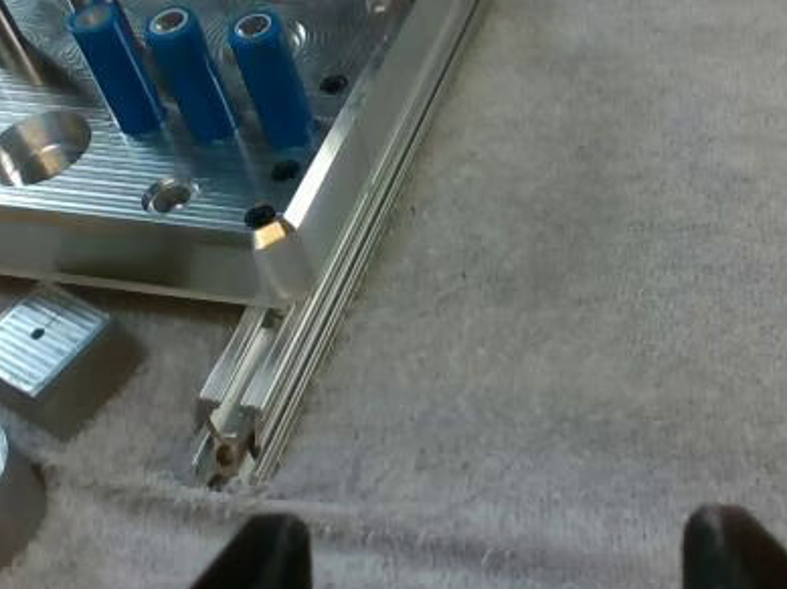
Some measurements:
Prompt: wondering how long the smooth blue cylinder located at x=257, y=35 is
(Unit: cm) Number only.
Response: 4.8

Prompt: What gripper opening do I need for the smooth blue cylinder located at x=257, y=35 in cm? Number only.
Response: 1.8

Prompt: distance from camera to the smooth blue cylinder located at x=257, y=35 in cm? Number only.
Response: 39.7

